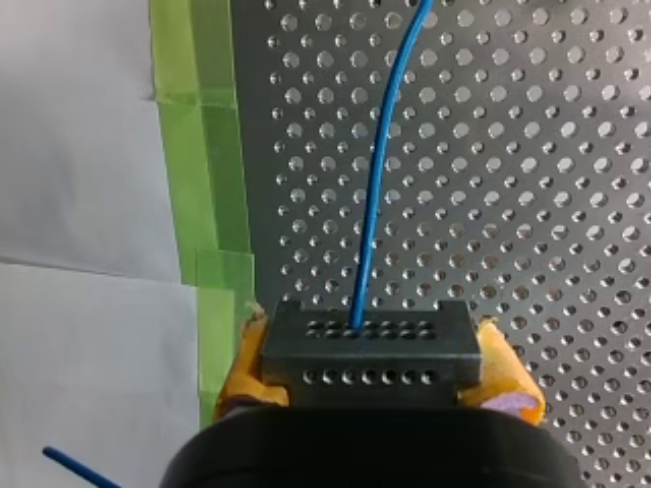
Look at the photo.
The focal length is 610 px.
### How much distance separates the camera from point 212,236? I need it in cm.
40.7

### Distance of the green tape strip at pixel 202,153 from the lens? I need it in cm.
39.1

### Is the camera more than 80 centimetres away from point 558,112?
No

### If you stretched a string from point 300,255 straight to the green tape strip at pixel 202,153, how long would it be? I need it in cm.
8.8

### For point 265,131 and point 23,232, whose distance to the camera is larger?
point 23,232

